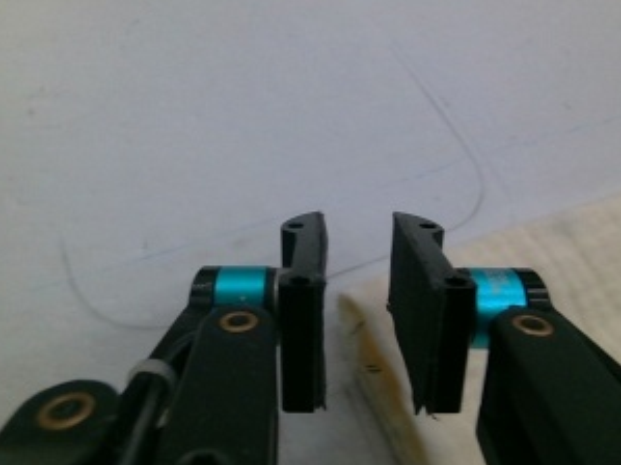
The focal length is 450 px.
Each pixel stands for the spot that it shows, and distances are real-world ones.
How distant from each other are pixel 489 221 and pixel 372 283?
51 mm

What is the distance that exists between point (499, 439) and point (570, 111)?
0.575 feet

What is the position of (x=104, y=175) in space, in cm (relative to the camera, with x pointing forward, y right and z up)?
(14.8, -6.8, 1.9)

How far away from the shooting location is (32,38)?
179 mm

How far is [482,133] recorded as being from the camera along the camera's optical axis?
0.593ft

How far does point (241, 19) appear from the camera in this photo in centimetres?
20.1

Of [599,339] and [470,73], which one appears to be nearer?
[599,339]

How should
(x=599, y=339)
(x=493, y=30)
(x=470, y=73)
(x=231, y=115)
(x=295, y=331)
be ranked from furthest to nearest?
(x=493, y=30), (x=470, y=73), (x=231, y=115), (x=599, y=339), (x=295, y=331)

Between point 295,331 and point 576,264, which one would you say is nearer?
point 295,331

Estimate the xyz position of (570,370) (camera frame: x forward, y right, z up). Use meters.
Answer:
(0.058, 0.034, -0.018)

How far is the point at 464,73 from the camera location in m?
0.200

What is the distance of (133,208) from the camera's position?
0.469 ft

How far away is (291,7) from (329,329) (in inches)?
6.17

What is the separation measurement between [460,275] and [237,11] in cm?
17.8

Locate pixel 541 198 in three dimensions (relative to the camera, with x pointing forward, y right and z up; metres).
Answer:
(0.166, 0.086, 0.013)

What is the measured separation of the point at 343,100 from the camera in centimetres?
18.1

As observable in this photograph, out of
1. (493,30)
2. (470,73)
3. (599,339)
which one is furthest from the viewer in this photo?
(493,30)

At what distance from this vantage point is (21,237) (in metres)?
0.133

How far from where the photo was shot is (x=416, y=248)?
86mm

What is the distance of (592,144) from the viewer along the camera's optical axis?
0.609 ft

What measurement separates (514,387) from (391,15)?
0.659 ft

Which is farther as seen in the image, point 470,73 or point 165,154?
point 470,73

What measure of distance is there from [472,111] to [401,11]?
2.78 inches
